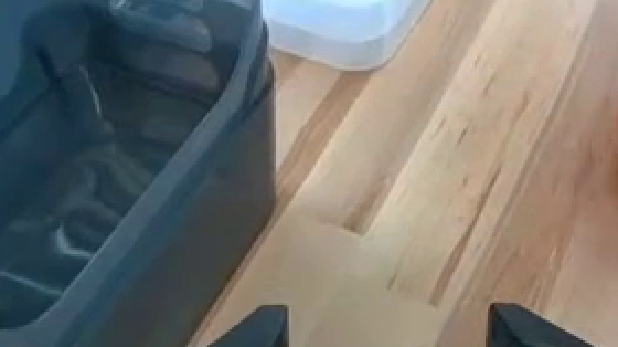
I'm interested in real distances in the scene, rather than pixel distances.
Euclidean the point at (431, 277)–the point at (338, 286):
4 cm
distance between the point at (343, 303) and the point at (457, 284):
5 cm
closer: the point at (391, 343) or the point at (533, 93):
the point at (391, 343)
